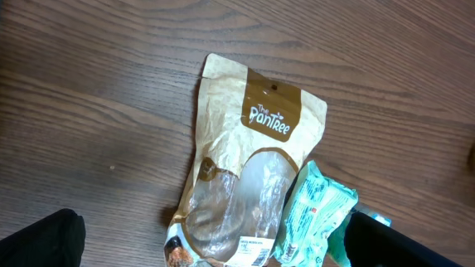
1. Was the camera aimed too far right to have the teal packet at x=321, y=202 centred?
No
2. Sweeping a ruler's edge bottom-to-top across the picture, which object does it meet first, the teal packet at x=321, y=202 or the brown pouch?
The teal packet
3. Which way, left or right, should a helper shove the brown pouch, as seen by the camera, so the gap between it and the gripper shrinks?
Left
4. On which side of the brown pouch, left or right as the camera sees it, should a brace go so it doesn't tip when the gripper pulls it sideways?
Left
